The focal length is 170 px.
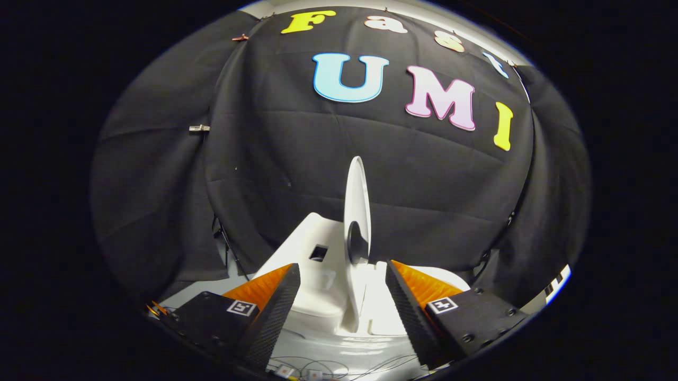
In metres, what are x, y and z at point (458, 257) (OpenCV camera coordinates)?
(0.749, 0.448, 0.877)

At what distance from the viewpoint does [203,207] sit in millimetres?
717

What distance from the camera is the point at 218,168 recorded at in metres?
0.690

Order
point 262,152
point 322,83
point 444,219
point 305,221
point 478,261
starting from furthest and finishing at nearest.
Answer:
1. point 478,261
2. point 444,219
3. point 262,152
4. point 322,83
5. point 305,221

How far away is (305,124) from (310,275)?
631 mm

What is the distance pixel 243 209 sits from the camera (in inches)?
32.79

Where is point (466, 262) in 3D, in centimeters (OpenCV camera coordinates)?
(85.7, 51.3, 89.7)

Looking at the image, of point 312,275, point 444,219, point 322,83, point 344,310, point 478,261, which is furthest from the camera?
point 478,261

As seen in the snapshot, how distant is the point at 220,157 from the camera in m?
0.675

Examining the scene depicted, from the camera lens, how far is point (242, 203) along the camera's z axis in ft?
2.685

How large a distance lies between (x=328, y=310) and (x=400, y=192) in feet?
2.070

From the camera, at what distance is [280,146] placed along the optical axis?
2.225ft

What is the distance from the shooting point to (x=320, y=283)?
0.988 feet

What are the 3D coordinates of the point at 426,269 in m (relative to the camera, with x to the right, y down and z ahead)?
(0.321, 0.317, 0.565)

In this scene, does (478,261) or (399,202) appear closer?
(399,202)

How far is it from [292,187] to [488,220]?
112.4 centimetres

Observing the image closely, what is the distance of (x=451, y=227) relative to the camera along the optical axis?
80.0 centimetres

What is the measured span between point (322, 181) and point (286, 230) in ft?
1.186

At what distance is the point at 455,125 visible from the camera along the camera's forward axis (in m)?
0.612

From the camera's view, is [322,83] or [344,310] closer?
[344,310]

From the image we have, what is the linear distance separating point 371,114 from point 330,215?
21.34 inches

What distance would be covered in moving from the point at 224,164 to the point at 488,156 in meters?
1.349

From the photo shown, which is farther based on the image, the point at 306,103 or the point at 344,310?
the point at 306,103
